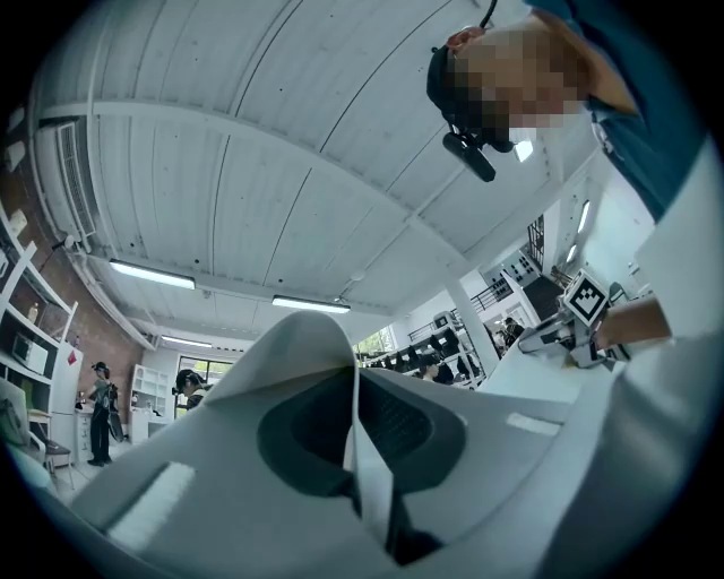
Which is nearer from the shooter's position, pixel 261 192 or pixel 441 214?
pixel 261 192

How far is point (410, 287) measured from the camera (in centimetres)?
320.8

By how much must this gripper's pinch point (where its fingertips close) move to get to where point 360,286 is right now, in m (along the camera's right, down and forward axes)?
(0.042, -0.025, 2.739)

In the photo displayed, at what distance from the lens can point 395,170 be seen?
138.5 cm

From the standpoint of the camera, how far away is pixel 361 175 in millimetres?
1384

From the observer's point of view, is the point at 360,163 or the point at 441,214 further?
the point at 441,214

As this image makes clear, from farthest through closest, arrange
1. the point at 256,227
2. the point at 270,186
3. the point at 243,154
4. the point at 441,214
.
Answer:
the point at 441,214, the point at 256,227, the point at 270,186, the point at 243,154

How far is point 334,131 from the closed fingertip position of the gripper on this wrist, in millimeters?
1566

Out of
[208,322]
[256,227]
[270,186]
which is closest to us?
[270,186]

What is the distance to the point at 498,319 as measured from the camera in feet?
20.92

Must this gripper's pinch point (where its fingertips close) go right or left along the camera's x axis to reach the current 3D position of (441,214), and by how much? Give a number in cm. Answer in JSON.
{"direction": "right", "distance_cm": 104.5}

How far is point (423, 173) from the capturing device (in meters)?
1.44

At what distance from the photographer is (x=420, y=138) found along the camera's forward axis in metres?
1.16

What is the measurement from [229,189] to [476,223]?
305.0 cm

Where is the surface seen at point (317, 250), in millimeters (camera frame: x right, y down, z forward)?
(-488, -423, 2020)

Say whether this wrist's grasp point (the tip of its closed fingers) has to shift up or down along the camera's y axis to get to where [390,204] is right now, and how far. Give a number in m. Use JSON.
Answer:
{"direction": "up", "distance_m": 0.795}

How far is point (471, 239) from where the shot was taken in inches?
93.59

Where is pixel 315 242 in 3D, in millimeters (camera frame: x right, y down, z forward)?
(-493, -497, 1920)

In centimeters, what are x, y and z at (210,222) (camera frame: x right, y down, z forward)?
(-149.9, -64.5, 136.3)

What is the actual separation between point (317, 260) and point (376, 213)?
0.95 metres

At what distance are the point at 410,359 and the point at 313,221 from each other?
2420mm

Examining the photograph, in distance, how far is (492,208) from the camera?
1.92 m

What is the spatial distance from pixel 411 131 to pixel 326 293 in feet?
7.95

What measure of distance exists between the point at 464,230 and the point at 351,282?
6.241 feet

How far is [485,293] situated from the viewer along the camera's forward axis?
7036mm

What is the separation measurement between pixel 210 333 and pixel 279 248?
2829 millimetres
